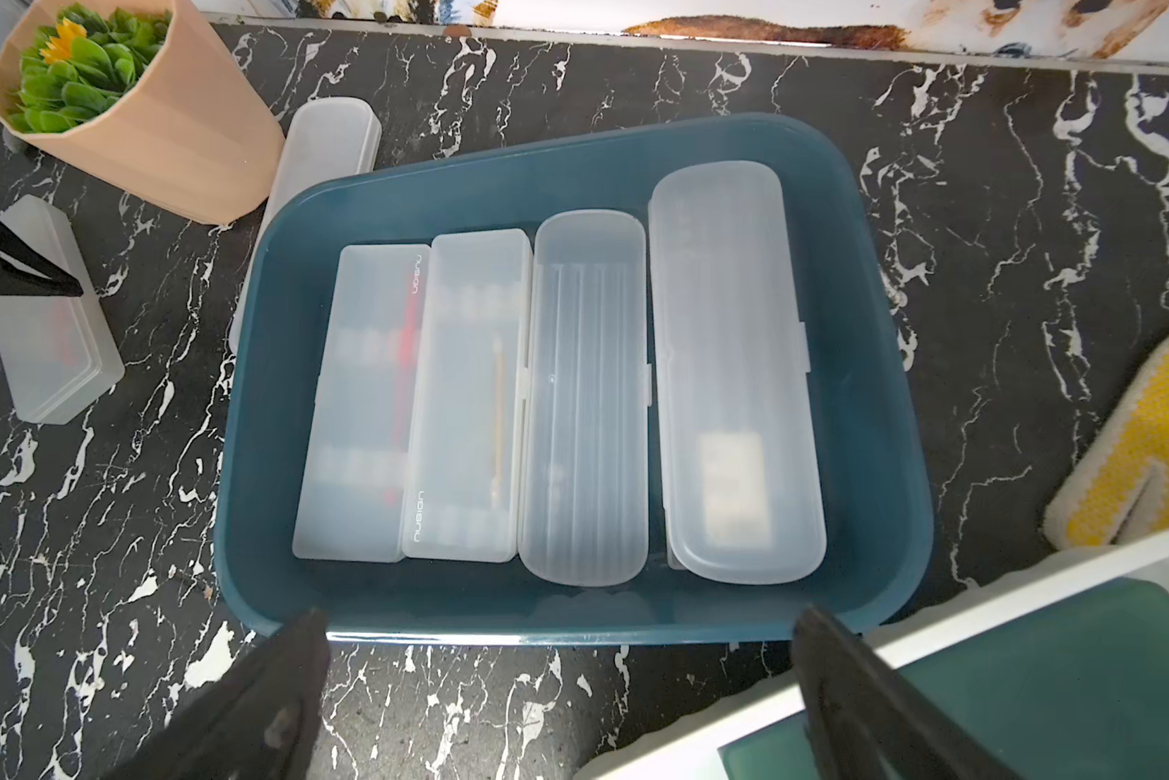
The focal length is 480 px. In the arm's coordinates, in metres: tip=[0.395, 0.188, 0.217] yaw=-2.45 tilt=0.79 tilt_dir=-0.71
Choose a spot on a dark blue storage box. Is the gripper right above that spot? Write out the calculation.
Dark blue storage box: at (880, 371)
Spot straight below the gripper: (616, 567)
Offset right in the picture ≈ 0.128 m
Offset up in the picture ≈ 0.084 m
Picture right, in the arm's axes = (cos(yaw), sin(yaw)) = (cos(-2.45), sin(-2.45)) = (-0.770, -0.638)
Picture up, in the arm's axes = (-sin(yaw), cos(yaw)) = (0.638, -0.770)
Move = offset right × picture right + offset up × picture up = 0.128 × (-0.770, -0.638) + 0.084 × (0.638, -0.770) = (-0.045, -0.146) m
Goal = tip + move = (0.395, 0.188) + (-0.045, -0.146) = (0.350, 0.042) m
Length of the move = √((-0.045)² + (-0.146)²) = 0.153 m
Lined up (within 0.02 m)? 0.153 ≥ 0.02, so no
